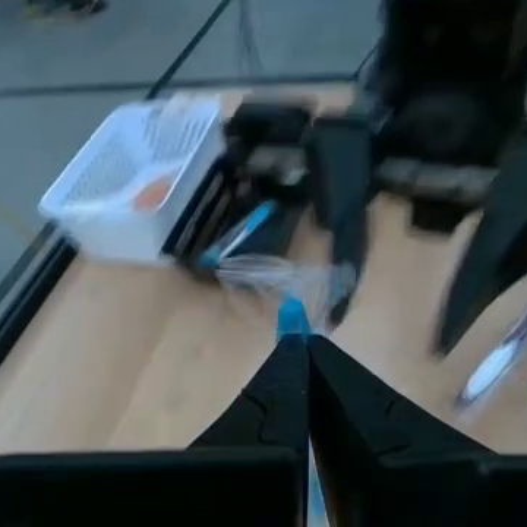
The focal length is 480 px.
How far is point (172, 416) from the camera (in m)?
0.39
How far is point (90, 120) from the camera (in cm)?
260.5
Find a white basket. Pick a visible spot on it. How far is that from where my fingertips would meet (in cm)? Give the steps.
Where the fingertips would meet: at (302, 351), depth ≈ 11.0 cm
White basket: at (155, 145), depth ≈ 60.9 cm
Ahead = object depth - fingertip depth = 60.9 - 11.0 = 49.9 cm
Right of the fingertips ≈ -14.2 cm
Down from the fingertips ≈ -17.7 cm
Straight-line distance = √(ahead² + right² + down²) = √(49.9² + (-14.2)² + (-17.7)²) = 54.8 cm
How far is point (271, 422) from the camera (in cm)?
6.6
